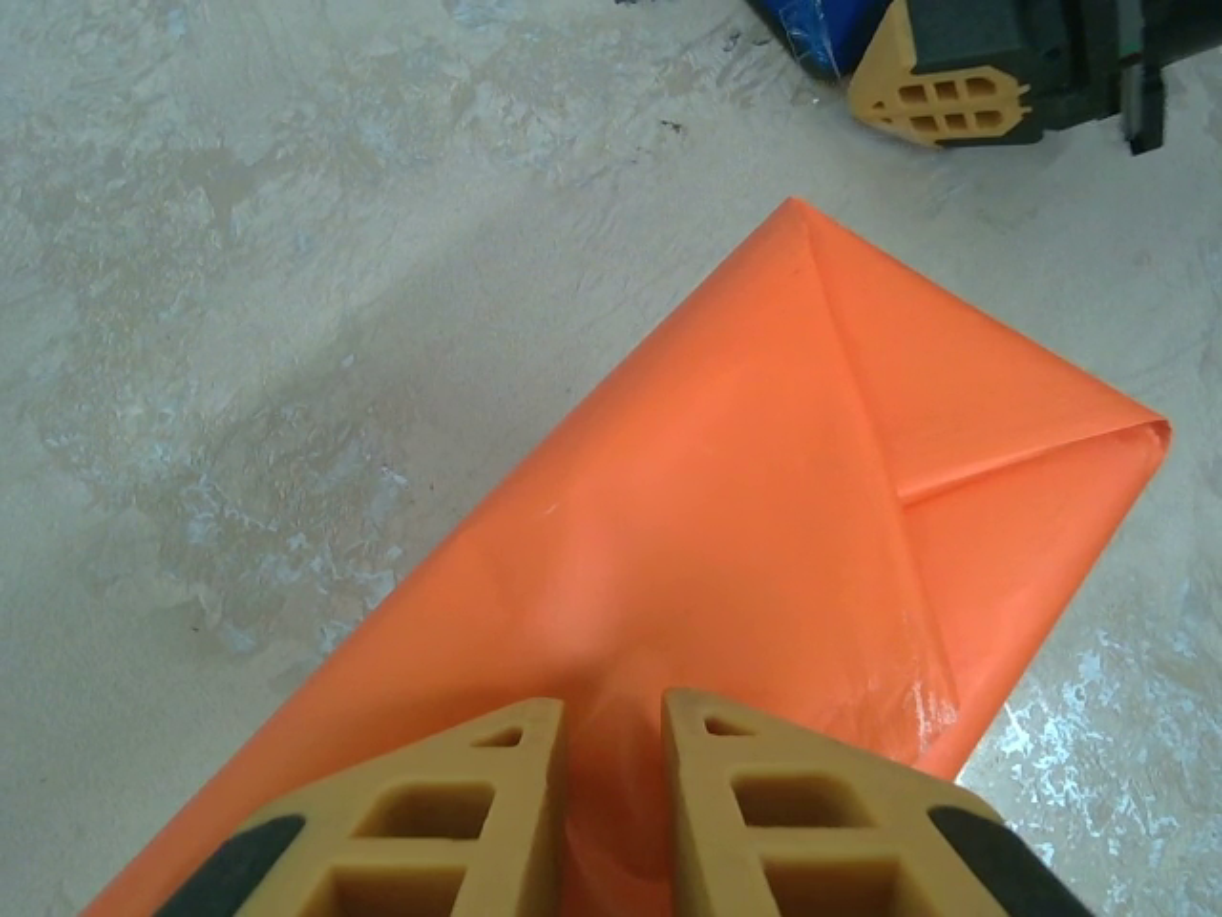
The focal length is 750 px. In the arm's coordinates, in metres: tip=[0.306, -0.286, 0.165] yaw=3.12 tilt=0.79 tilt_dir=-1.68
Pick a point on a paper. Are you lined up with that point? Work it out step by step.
Paper: at (764, 478)
Where the gripper would land if lowered straight down: (609, 725)
Error right in the image ≈ 0.020 m
Error up in the image ≈ 0.032 m
Image right, in the arm's axes = (cos(yaw), sin(yaw)) = (cos(3.12), sin(3.12)) = (-1.000, 0.022)
Image up, in the arm's axes = (-sin(yaw), cos(yaw)) = (-0.022, -1.000)
Move = error right × image right + error up × image up = 0.020 × (-1.000, 0.022) + 0.032 × (-0.022, -1.000) = (-0.021, -0.032) m
Goal = tip + move = (0.306, -0.286) + (-0.021, -0.032) = (0.285, -0.318) m
Distance to move = √((-0.021)² + (-0.032)²) = 0.038 m
Lined up (within 0.02 m)? 0.038 ≥ 0.02, so no
